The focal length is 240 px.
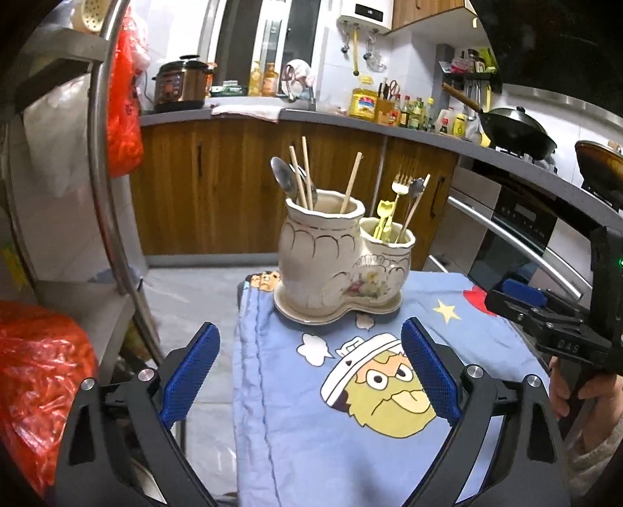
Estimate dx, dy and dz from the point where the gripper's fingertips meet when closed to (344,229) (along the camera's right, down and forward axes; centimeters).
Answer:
(3.1, -6.3, 10.0)

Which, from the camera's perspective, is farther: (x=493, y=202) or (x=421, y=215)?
(x=421, y=215)

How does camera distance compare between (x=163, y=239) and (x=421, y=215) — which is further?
(x=163, y=239)

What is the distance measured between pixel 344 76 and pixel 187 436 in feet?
6.406

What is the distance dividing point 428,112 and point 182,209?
55.53 inches

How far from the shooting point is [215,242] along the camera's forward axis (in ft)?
3.641

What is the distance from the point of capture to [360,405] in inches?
8.19

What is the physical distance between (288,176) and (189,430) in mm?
744

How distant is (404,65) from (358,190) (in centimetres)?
95.9

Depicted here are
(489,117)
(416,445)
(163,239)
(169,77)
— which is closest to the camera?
(416,445)

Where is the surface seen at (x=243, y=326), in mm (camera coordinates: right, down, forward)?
(-83, 84, 276)

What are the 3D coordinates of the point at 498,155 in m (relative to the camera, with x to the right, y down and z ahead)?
(0.476, -0.262, 0.430)

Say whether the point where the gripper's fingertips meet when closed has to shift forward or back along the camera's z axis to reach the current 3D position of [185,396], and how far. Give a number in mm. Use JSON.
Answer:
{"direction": "back", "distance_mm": 60}

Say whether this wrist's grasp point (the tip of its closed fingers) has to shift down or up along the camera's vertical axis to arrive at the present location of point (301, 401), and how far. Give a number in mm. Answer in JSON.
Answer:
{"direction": "down", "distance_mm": 106}

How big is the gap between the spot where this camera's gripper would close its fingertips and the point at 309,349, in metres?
0.152

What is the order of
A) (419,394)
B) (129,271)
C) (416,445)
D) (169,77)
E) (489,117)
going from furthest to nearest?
(169,77)
(489,117)
(129,271)
(419,394)
(416,445)

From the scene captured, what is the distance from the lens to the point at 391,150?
97.7 cm

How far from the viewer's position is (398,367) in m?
0.252

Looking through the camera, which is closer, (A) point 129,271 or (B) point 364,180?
(A) point 129,271

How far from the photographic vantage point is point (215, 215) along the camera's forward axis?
103.6cm

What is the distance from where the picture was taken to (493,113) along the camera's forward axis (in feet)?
1.753

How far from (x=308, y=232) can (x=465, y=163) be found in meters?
0.694

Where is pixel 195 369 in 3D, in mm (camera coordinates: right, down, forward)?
(-47, 45, 81)

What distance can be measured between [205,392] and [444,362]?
2.611 ft

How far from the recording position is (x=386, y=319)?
0.323 metres

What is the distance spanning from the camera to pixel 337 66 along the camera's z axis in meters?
1.193

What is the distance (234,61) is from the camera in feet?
3.737
